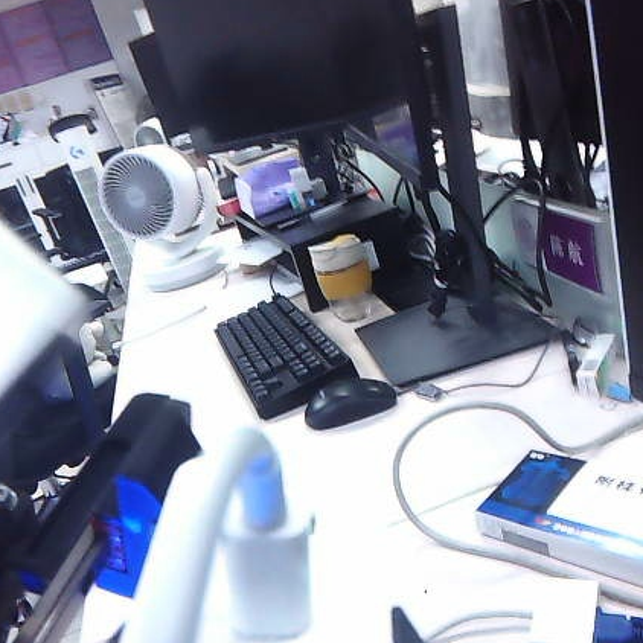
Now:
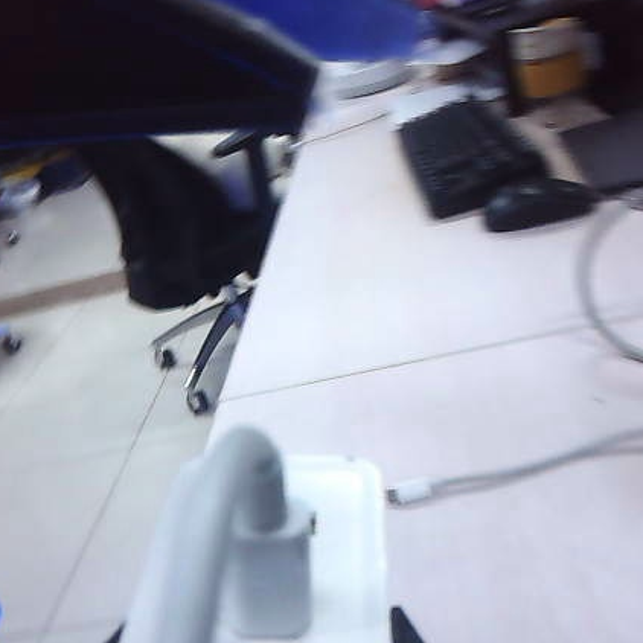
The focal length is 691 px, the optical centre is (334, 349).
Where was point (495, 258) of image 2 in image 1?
[322, 454]
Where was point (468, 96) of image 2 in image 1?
[273, 294]
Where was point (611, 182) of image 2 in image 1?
[405, 376]
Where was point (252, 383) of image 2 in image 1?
[111, 620]
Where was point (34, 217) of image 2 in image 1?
out of view
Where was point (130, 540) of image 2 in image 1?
out of view
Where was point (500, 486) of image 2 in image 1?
out of view
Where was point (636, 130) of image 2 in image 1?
[416, 326]
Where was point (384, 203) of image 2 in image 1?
[214, 405]
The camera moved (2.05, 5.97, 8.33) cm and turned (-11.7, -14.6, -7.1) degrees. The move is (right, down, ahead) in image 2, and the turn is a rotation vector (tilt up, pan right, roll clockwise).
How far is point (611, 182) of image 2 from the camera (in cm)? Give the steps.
Match in image 1: (405, 376)
Lens distortion: small
Corrected for the turn = (405, 376) rotated by (11.7, 14.6, 7.1) degrees = (599, 252)
Shift in y = 252 − 182 = 70 px
Pixels from centre = 252 − 349 = -97 px
Depth = (focal length × move down − pixels from centre × move ahead) / shift = (691 × 5.97 − (-97) × 8.33) / 70 = (4125.27 − (-808.01)) / 70 = 4933.28 / 70 = 70.5 cm
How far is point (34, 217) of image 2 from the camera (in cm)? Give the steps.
Match in image 1: out of view, so can't triangulate
Depth ≈ 487.2 cm
